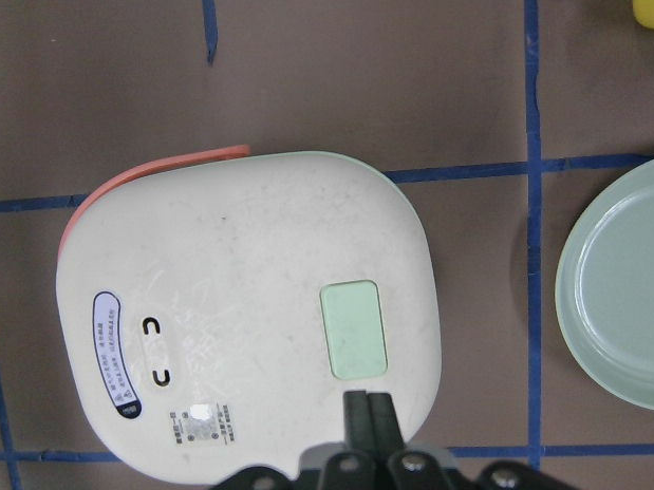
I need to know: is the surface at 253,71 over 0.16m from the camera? Yep.
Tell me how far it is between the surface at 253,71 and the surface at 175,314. 0.234m.
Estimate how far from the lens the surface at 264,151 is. 0.397m.
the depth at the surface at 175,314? 0.227m.
